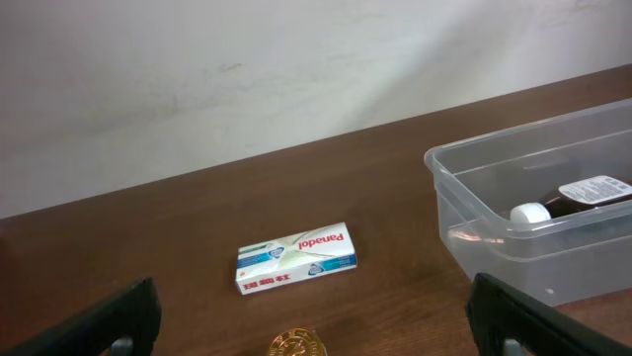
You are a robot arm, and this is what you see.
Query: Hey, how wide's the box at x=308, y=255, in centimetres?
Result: I'd put it at 4.8 centimetres.
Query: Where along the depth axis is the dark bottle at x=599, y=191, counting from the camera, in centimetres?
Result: It's roughly 30.1 centimetres from the lens.
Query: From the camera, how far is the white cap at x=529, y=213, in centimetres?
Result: Estimated at 28.5 centimetres.
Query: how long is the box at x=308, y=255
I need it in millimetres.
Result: Maybe 122 millimetres.
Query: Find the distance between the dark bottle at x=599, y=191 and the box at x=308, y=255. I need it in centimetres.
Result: My estimate is 28.6 centimetres.
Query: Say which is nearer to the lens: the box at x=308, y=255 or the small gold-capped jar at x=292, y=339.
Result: It's the small gold-capped jar.
